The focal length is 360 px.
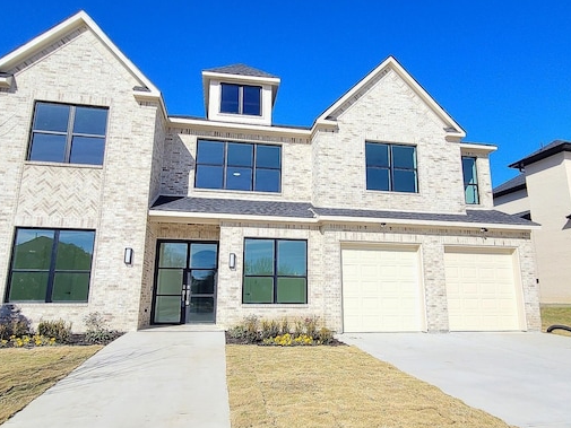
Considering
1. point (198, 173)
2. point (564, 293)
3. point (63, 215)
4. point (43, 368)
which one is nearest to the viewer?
point (43, 368)

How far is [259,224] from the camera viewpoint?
1246cm

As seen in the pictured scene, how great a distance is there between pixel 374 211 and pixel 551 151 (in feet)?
50.0

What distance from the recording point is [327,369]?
6.82m

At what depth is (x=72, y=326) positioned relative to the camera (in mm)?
10596

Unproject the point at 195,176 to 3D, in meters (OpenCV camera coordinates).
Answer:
(-3.51, -1.44, 14.12)

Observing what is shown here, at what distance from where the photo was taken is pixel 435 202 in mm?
14263

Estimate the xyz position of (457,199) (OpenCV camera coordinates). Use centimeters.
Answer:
(699, -59, 1442)

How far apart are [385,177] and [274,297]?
6437mm

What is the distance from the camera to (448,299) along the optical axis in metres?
12.3

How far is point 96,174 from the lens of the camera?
461 inches

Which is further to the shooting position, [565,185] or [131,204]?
[565,185]

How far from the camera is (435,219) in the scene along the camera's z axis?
12.8m

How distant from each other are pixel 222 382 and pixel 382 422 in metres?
2.85

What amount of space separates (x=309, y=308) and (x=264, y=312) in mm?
1553

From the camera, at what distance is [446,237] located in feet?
41.7

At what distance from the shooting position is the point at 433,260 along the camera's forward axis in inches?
489

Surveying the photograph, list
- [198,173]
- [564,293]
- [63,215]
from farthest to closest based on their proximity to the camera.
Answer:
[564,293], [198,173], [63,215]

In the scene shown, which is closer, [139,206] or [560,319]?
[139,206]

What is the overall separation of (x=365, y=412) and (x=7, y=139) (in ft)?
42.3

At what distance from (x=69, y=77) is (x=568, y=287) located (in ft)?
85.3

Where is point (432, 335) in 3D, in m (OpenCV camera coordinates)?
(4.70, 3.90, 11.23)
